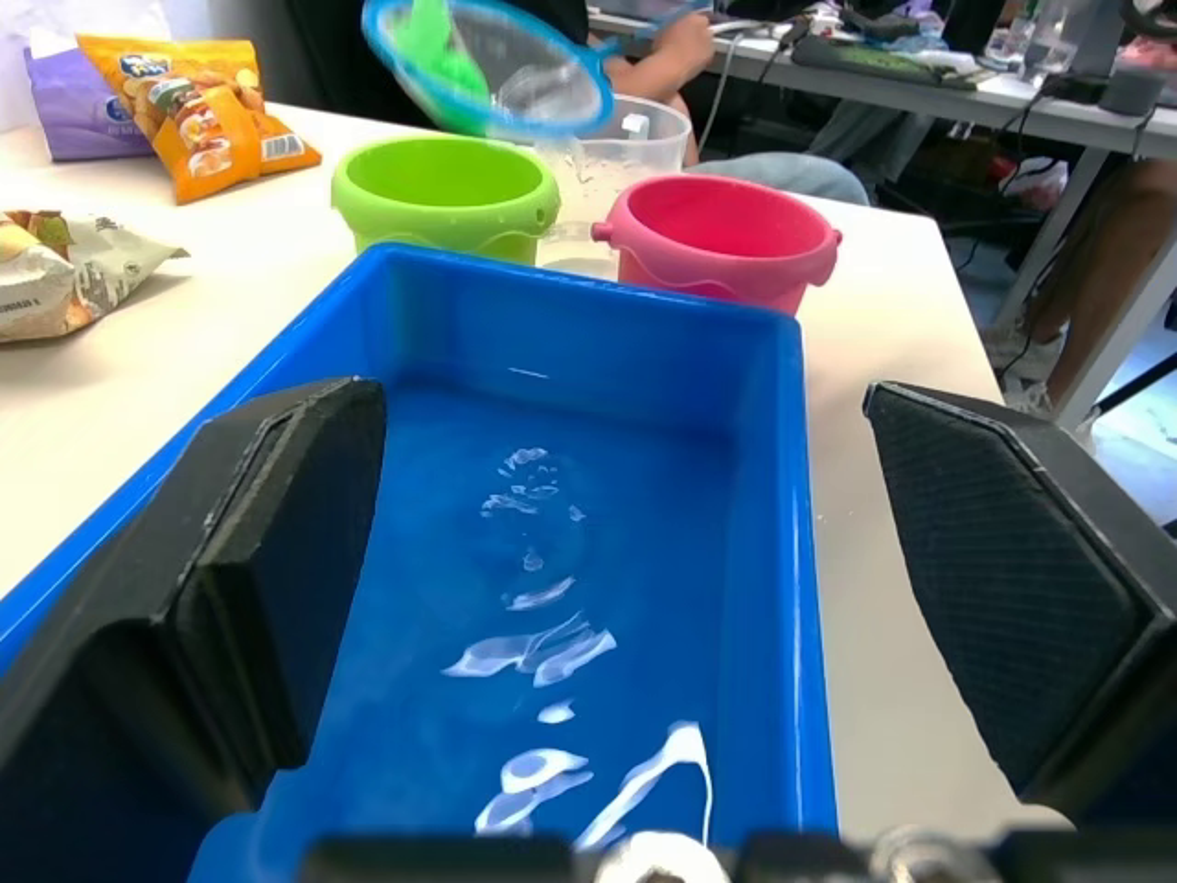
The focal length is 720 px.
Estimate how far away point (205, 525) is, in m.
0.06
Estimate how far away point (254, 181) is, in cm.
57.6
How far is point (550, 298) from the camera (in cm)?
31.8
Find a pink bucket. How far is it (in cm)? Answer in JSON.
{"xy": [692, 219], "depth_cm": 40.7}
